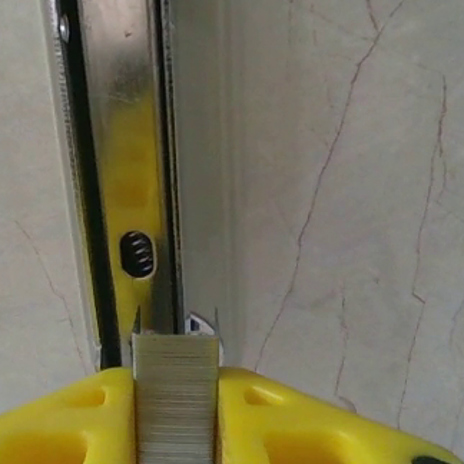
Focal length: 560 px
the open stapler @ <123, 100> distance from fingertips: 5.0 cm
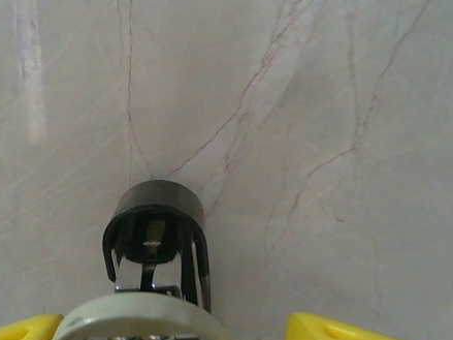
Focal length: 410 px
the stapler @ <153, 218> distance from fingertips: 2.9 cm
